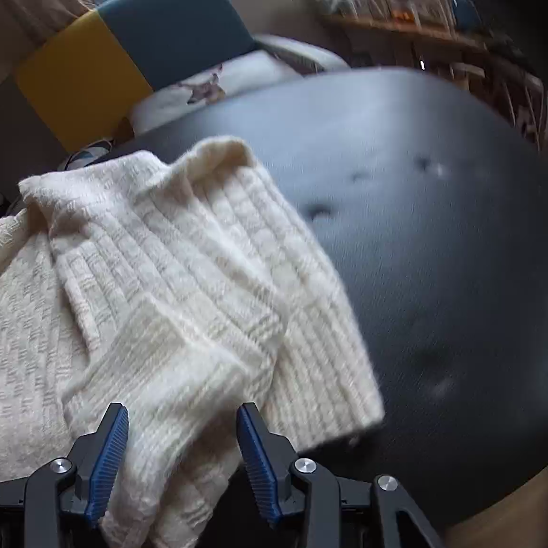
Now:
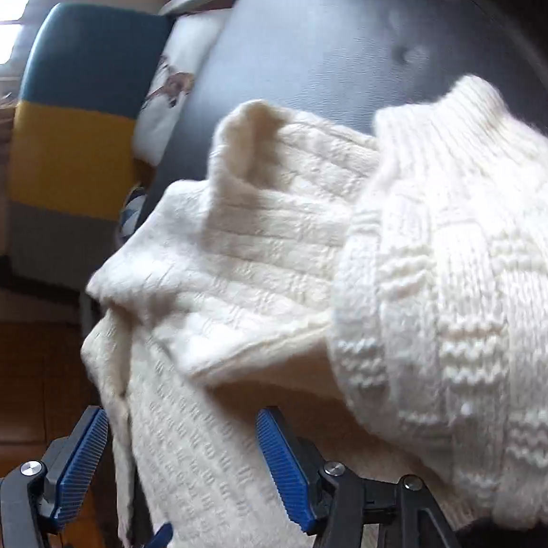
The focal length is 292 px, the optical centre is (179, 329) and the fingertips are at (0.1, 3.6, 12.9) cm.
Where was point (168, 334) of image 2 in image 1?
[62, 247]
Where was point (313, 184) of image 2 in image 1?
[232, 209]
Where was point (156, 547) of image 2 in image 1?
out of view
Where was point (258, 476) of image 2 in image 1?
[72, 375]
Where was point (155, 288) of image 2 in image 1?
[76, 208]
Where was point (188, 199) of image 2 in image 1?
[147, 168]
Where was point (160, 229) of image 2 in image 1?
[109, 175]
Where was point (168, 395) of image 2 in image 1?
[32, 293]
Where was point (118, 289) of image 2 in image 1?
[46, 194]
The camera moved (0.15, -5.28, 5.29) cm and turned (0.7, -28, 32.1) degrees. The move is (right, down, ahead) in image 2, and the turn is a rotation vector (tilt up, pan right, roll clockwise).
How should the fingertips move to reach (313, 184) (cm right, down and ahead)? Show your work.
Same point in image 1: (232, 209)
Lens distortion: too large to triangulate
Estimated depth: about 13.6 cm
Right of the camera: about 7.5 cm
Down from the camera: about -8.1 cm
Offset = (right, down, depth) - fingertips = (7.5, -8.1, 13.6) - (0.1, 3.6, 12.9) = (7.4, -11.7, 0.7) cm
Between the fingers? no
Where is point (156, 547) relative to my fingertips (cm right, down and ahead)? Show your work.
Same point in image 1: out of view, so can't triangulate
Estimated depth: about 27.8 cm
Right of the camera: about -2.8 cm
Down from the camera: about 26.0 cm
Offset = (right, down, depth) - fingertips = (-2.8, 26.0, 27.8) - (0.1, 3.6, 12.9) = (-2.9, 22.4, 14.9) cm
Between the fingers? no
